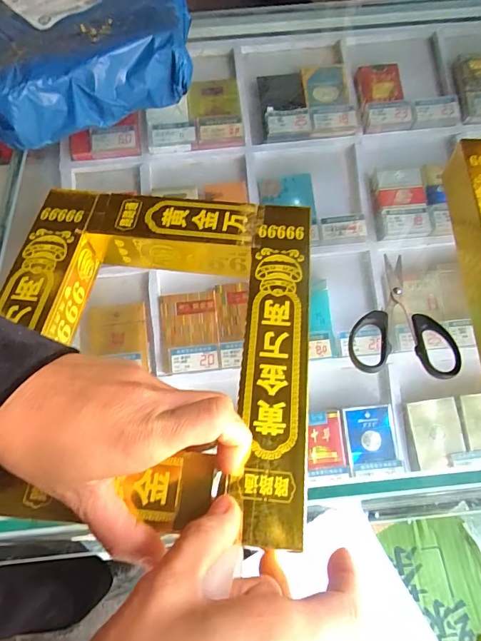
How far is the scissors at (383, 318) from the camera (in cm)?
30.4
